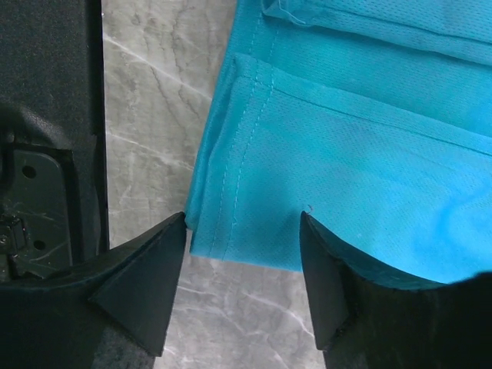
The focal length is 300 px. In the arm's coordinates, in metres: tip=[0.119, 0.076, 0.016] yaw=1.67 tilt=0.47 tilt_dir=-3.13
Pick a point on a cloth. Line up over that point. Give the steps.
Cloth: pixel (350, 115)
Going straight down, the gripper lands at: (241, 220)
Offset right in the image ≈ 0.050 m
Offset up in the image ≈ 0.049 m
Image right, in the arm's axes = (cos(yaw), sin(yaw)) = (cos(1.67), sin(1.67)) = (-0.099, 0.995)
Image up, in the arm's axes = (-sin(yaw), cos(yaw)) = (-0.995, -0.099)
Move = offset right × image right + offset up × image up = 0.050 × (-0.099, 0.995) + 0.049 × (-0.995, -0.099) = (-0.054, 0.045) m
Target = tip + move = (0.119, 0.076) + (-0.054, 0.045) = (0.065, 0.121) m
Length of the move = √((-0.054)² + 0.045²) = 0.070 m
Lined up before the move (within 0.02 m)? 0.070 ≥ 0.02, so no
